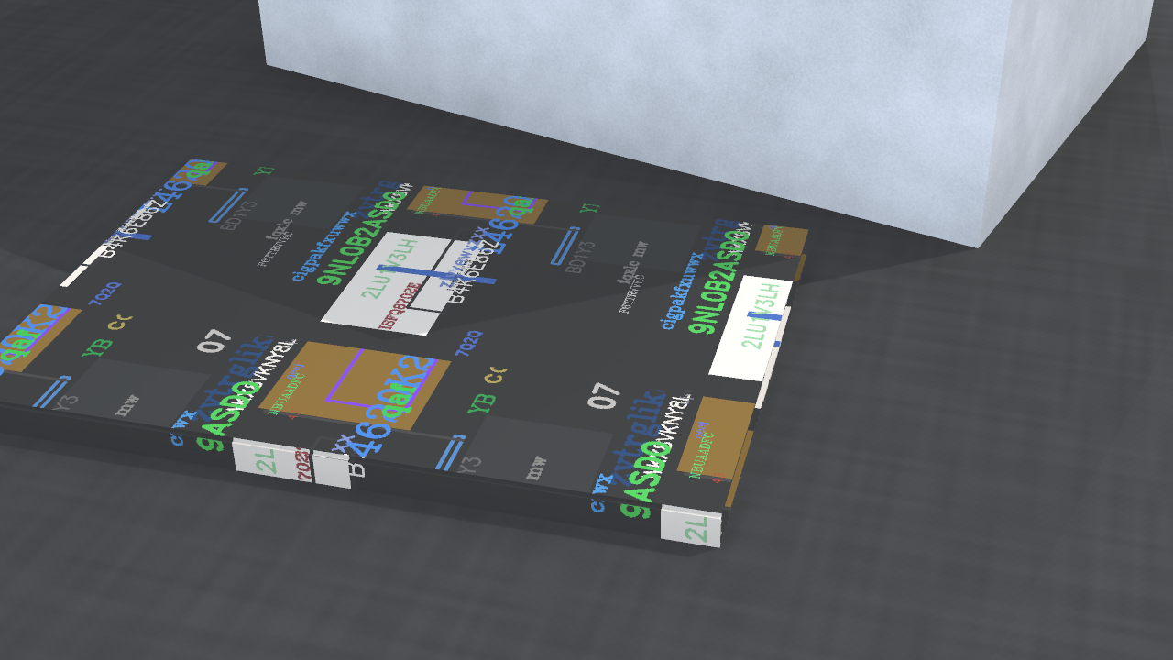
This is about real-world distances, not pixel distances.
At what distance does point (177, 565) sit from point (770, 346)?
0.172 m

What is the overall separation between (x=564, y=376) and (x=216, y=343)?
10.2 centimetres

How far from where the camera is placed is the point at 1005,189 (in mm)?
533

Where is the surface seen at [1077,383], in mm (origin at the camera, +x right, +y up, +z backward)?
(139, -15, -458)

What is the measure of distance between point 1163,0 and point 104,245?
1.510ft

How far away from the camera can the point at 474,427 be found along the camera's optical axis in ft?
1.401

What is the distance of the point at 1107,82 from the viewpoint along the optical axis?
24.59 inches

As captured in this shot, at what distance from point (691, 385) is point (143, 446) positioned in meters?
0.149

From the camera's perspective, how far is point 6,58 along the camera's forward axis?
66.6 centimetres

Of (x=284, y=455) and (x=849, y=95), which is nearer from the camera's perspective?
(x=284, y=455)

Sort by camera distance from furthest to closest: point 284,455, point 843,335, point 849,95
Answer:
point 849,95 → point 843,335 → point 284,455

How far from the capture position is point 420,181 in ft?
1.863

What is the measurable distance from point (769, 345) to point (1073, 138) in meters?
0.196

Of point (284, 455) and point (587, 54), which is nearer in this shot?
point (284, 455)

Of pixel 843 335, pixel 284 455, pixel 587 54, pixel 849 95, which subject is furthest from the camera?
pixel 587 54

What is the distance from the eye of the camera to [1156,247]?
0.523 m

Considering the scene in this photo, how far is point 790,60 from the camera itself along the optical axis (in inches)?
20.75

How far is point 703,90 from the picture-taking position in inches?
21.67

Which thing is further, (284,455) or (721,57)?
(721,57)

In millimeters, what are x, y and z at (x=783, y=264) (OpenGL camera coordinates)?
(60, 20, -496)

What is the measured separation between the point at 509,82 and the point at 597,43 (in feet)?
0.144

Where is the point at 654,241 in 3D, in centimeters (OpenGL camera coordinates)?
(2.1, 2.8, -50.9)

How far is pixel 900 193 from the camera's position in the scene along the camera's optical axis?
52.9 cm
